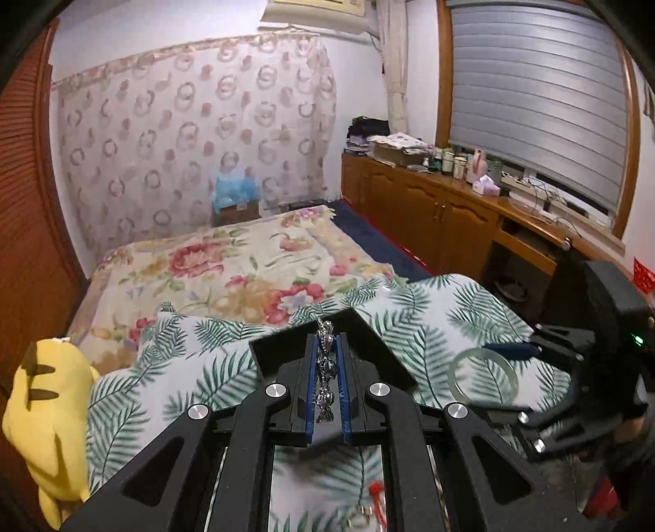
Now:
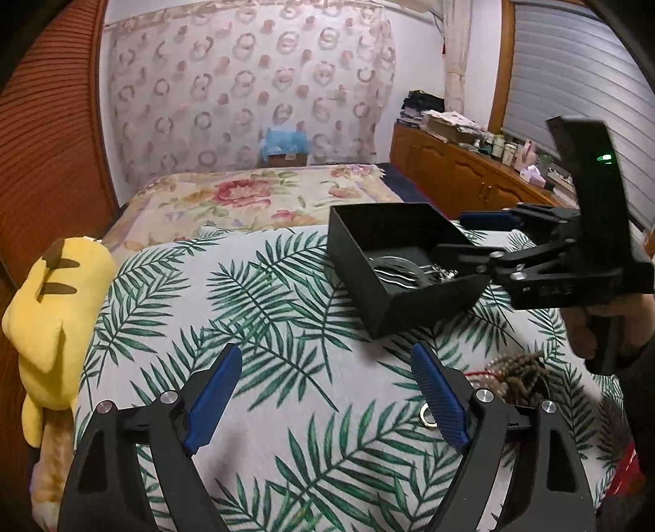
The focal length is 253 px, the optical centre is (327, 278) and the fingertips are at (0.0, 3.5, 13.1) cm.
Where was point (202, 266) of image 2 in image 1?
[155, 398]
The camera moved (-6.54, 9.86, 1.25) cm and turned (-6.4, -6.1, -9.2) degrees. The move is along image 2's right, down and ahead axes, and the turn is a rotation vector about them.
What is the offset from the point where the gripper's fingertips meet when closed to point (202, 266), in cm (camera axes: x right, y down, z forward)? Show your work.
Same point in image 1: (155, 398)
Lens distortion: too large to triangulate
Depth by eye ≈ 25.0 cm
Right of the camera ≈ -13.5 cm
Down from the camera ≈ -1.3 cm
Offset = (right, down, depth) − fingertips = (-13.5, -1.3, 25.0) − (0.0, 3.5, 13.1) = (-13.5, -4.8, 11.9) cm
Between the fingers? no
